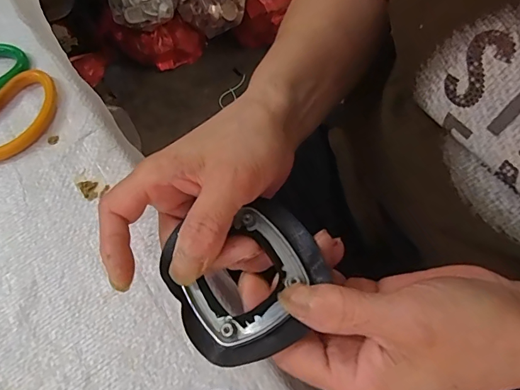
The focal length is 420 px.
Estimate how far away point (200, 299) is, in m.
0.198
